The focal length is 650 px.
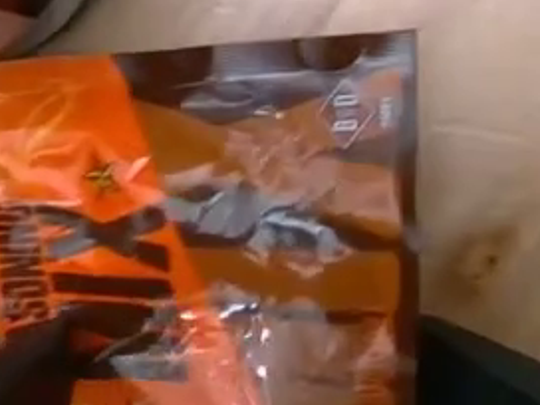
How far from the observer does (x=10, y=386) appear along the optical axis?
0.07 meters

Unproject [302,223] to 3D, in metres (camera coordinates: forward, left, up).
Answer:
(0.094, -0.004, -0.003)

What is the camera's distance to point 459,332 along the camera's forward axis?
0.10m

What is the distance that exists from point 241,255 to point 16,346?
0.114 feet

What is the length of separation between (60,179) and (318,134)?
0.126 feet

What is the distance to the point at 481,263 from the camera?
114 millimetres

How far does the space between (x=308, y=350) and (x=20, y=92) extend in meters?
0.06

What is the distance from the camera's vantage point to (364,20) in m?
0.11

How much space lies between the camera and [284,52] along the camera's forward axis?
3.59 inches

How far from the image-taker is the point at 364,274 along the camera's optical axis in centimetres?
9.6

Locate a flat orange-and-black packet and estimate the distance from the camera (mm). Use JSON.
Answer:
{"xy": [106, 251], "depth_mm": 96}

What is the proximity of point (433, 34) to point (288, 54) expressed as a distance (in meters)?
0.03

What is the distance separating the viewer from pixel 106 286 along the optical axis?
0.10m

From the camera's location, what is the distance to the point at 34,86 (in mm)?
92

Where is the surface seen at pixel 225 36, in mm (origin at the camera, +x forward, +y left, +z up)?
(108, 8, 27)
